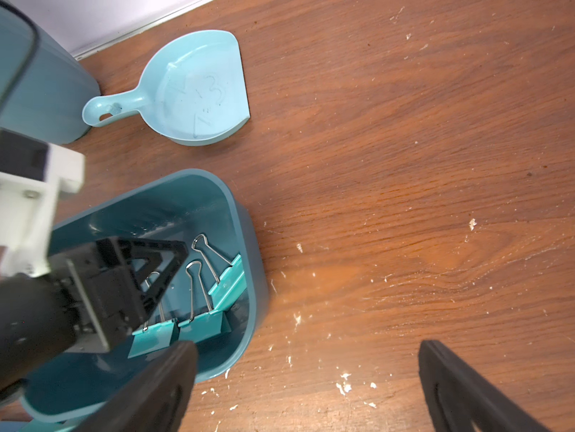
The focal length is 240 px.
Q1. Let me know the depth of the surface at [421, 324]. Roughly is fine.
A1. 221 mm

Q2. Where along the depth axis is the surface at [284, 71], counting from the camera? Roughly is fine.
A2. 311 mm

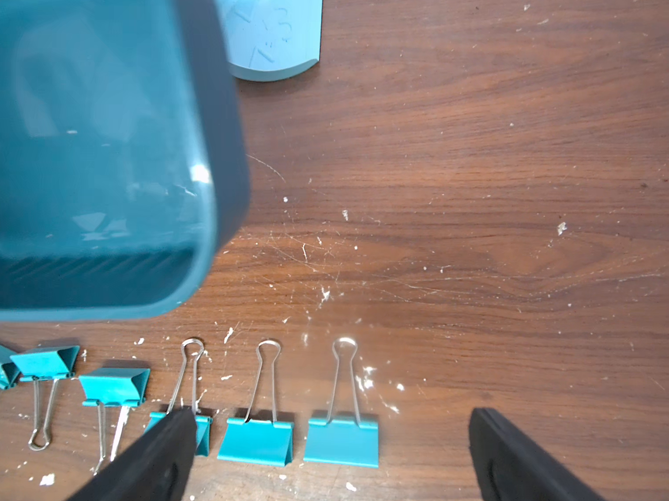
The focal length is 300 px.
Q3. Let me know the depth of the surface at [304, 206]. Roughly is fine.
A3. 275 mm

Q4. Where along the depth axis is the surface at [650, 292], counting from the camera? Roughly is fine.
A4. 225 mm

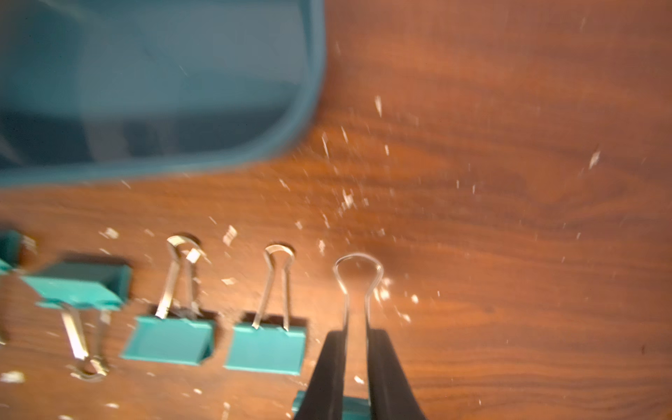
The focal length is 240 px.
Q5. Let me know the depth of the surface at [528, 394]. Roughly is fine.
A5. 186 mm

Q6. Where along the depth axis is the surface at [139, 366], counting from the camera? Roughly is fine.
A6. 176 mm

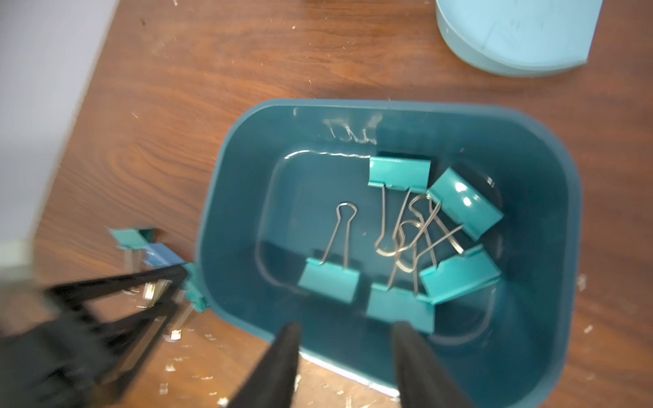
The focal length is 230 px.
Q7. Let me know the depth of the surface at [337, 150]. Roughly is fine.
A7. 229 mm

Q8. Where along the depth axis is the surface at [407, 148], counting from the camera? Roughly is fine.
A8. 190 mm

